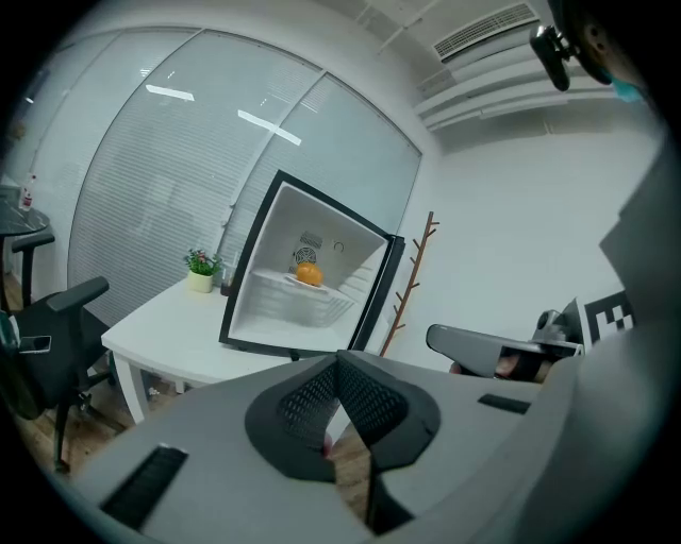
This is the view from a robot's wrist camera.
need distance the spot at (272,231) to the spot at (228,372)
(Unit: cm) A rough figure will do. 46 cm
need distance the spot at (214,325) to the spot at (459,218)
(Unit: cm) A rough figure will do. 157 cm
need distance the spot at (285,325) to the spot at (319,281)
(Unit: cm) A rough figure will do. 21 cm
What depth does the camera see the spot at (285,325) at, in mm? 536 mm
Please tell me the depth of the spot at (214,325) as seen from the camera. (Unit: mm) 419 mm
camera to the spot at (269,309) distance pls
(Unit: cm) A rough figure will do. 58 cm
